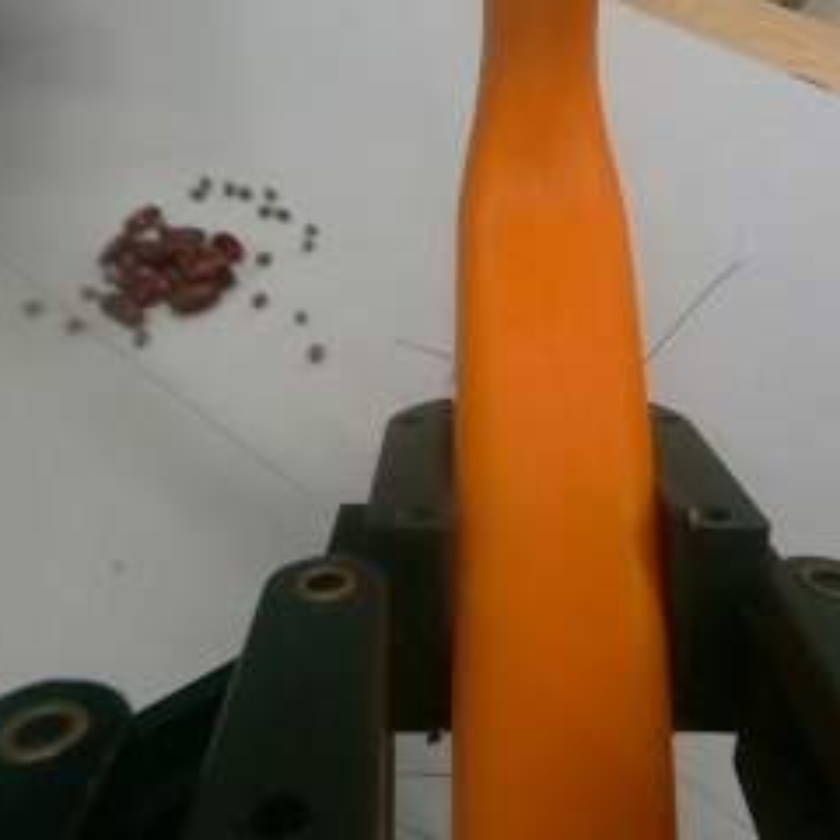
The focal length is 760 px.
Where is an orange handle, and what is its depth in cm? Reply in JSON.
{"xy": [561, 712], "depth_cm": 7.6}
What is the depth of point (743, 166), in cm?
31.1
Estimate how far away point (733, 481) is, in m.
0.09
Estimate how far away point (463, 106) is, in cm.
32.4
